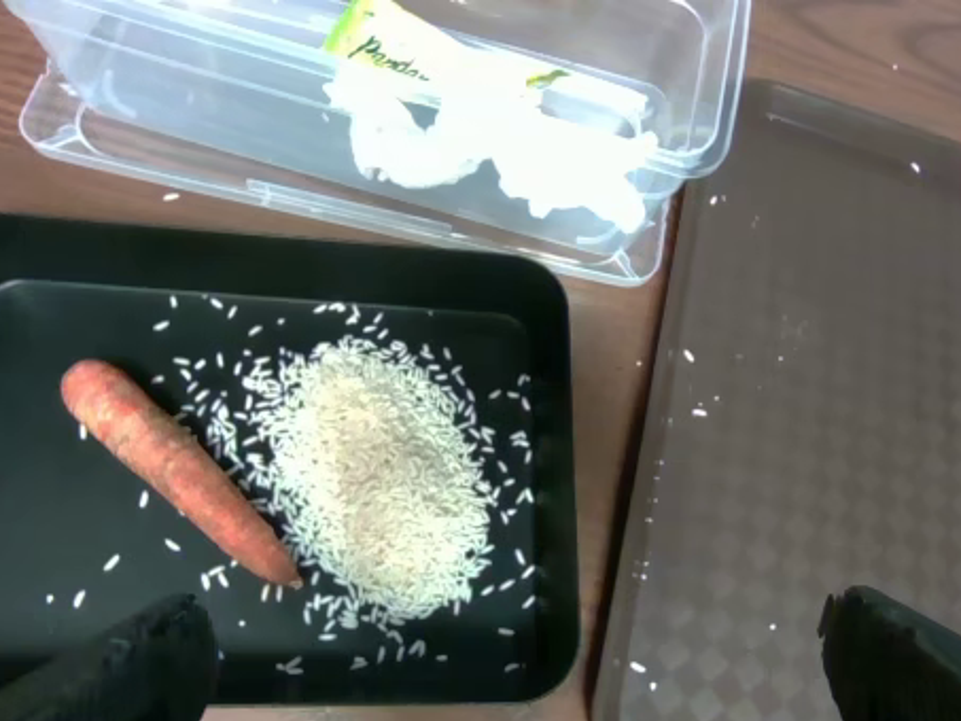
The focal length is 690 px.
the black tray at pixel x=22, y=295 offset left or right of the fingertips (mm; count right as positive): -222
the black tray at pixel x=22, y=295 approach-axis distance ahead of gripper (mm): 223
